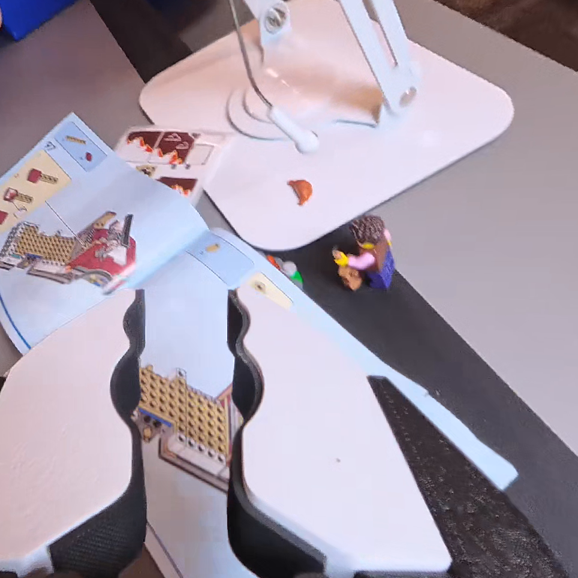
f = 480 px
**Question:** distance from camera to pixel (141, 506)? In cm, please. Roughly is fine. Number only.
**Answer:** 7

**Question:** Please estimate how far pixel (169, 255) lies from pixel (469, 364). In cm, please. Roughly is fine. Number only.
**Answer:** 16

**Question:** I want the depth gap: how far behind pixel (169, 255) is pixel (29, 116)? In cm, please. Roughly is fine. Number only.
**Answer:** 14

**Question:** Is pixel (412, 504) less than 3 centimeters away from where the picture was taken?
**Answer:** no

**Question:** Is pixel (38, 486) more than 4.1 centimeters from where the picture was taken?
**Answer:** yes

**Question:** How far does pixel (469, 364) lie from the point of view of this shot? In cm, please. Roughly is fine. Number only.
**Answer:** 22

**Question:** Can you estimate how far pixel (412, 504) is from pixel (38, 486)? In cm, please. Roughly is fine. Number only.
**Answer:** 6

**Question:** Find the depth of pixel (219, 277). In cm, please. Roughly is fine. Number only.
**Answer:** 24

